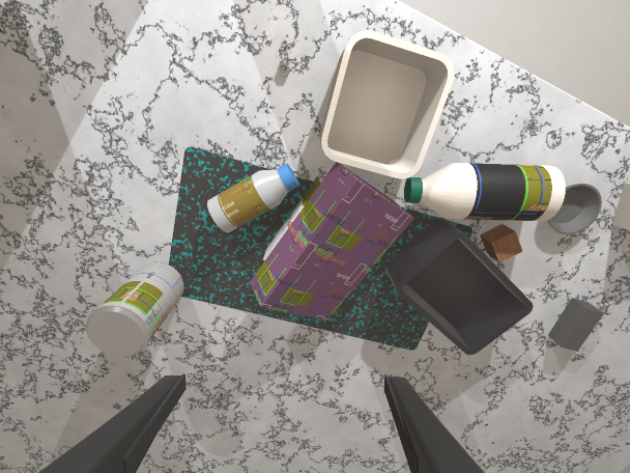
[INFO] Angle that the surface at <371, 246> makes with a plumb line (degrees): 59°
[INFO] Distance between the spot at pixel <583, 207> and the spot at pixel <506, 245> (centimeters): 12.0 centimetres
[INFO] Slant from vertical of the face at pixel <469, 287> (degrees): 90°
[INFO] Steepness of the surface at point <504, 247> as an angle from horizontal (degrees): 0°
